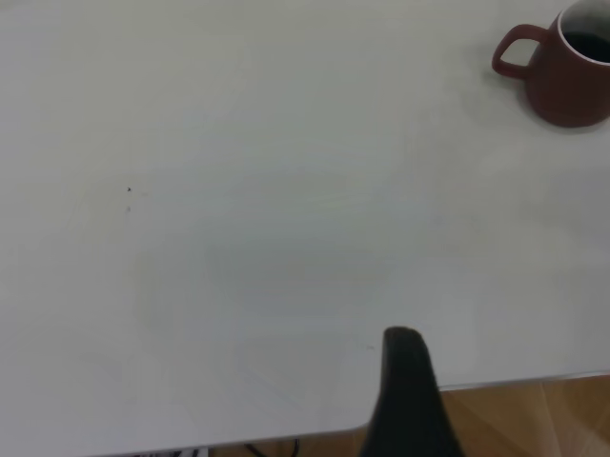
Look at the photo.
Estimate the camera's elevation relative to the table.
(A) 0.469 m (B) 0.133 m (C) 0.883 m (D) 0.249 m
(A) 0.469 m
